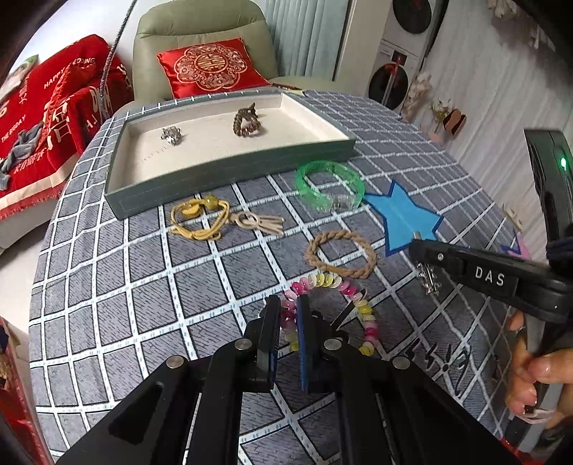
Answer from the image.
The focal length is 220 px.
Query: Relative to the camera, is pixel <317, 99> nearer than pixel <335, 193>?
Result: no
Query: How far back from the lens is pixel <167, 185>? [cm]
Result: 17.5cm
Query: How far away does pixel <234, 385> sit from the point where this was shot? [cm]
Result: 5.8cm
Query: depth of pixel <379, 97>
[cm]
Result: 128.9cm
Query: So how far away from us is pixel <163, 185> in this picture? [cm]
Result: 17.2cm
